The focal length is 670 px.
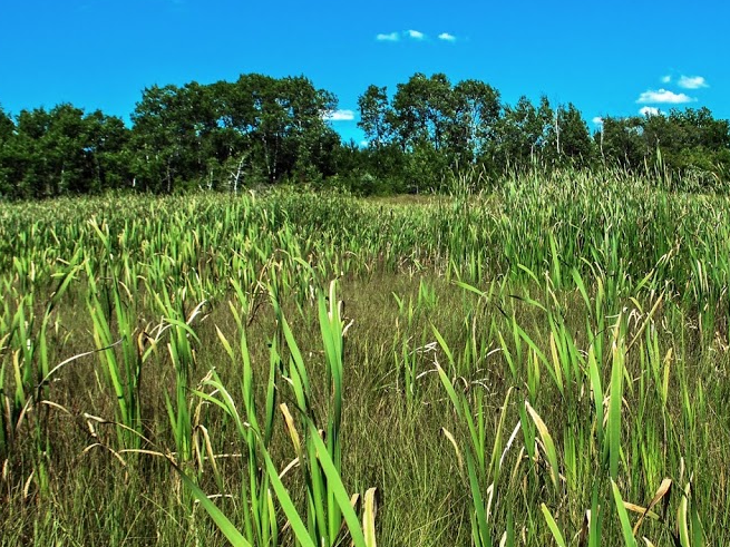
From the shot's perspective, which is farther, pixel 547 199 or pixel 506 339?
pixel 547 199

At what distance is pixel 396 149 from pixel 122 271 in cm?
4642

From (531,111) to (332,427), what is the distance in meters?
43.1

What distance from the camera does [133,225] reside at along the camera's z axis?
7.24m

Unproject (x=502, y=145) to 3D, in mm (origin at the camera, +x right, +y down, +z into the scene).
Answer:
(2553, -2366, 12300)

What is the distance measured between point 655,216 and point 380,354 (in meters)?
3.39

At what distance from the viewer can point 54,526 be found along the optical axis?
1.25 m

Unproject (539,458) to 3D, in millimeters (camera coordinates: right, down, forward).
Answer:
(339, 358, 1254)

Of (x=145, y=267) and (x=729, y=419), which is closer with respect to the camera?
(x=729, y=419)

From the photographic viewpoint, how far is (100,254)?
554cm

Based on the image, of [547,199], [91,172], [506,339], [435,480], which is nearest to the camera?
[435,480]

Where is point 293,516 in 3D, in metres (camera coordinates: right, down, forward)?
(-0.08, 0.28, 0.76)

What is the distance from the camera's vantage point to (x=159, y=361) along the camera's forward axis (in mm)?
2352

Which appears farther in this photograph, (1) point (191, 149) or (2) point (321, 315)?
(1) point (191, 149)

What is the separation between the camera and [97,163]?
46.1 meters

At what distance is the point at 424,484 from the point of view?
1.35 meters

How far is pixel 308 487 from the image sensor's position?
0.99 m

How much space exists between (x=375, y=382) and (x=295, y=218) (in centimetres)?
651

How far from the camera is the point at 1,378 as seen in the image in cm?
164

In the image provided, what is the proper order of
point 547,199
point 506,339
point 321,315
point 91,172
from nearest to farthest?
point 321,315 → point 506,339 → point 547,199 → point 91,172

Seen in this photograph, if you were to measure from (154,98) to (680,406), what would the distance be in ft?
178

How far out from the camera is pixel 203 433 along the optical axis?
1.56 m

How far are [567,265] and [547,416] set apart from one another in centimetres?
250
